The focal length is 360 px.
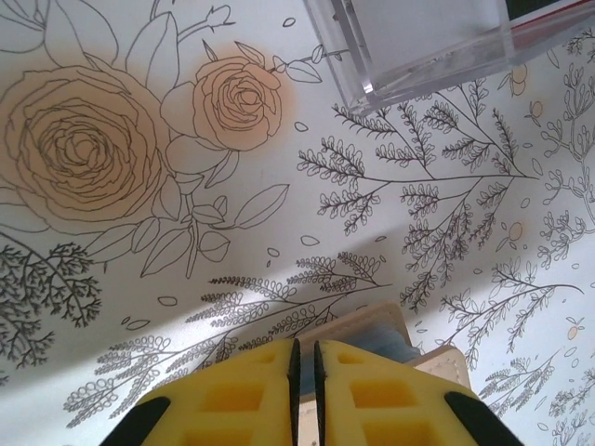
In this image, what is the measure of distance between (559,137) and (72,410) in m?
0.22

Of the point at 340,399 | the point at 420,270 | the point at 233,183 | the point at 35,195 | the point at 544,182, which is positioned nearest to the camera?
the point at 340,399

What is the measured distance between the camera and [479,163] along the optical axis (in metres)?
0.15

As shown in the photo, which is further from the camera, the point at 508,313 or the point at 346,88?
the point at 508,313

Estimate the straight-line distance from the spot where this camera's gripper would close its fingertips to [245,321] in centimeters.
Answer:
3.1

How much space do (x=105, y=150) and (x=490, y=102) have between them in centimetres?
14.1

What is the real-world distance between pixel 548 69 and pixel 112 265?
0.612ft

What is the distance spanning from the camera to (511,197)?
0.530ft

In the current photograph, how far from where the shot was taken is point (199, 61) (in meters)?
0.10

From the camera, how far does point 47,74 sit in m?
0.08

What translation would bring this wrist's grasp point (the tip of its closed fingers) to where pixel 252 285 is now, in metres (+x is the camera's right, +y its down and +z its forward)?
(-0.017, -0.015, 0.022)

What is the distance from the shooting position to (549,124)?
0.16m

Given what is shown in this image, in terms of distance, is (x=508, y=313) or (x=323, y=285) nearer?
(x=323, y=285)

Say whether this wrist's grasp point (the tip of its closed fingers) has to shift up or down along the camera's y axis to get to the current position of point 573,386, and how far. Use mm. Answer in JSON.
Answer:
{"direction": "down", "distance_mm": 64}

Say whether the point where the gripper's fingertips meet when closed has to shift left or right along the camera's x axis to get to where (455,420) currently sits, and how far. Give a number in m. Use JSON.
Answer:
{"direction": "right", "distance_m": 0.022}

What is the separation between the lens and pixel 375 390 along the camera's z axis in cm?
6.8

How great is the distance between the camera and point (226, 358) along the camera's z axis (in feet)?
0.38

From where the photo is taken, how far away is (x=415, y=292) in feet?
0.48

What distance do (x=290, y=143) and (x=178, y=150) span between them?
0.03m

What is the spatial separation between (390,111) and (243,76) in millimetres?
53

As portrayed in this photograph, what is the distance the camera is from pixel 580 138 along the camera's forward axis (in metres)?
0.17

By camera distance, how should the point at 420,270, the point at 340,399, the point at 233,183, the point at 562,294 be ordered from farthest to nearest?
the point at 562,294 > the point at 420,270 > the point at 233,183 > the point at 340,399

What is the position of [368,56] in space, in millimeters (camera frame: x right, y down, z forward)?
(22, -55, 118)

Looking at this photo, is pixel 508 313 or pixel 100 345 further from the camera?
pixel 508 313

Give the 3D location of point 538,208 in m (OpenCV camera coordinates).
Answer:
(0.114, -0.007, 0.171)

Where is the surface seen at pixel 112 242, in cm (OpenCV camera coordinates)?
(-5.0, 0.5, 9.6)

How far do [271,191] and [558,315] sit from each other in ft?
0.60
